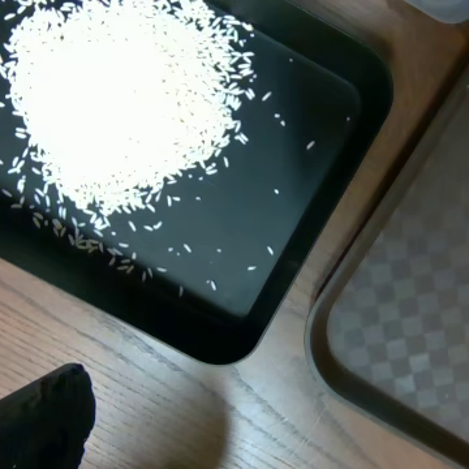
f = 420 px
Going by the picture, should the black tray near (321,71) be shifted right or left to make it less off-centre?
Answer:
Left.
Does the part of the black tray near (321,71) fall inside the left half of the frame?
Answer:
No.
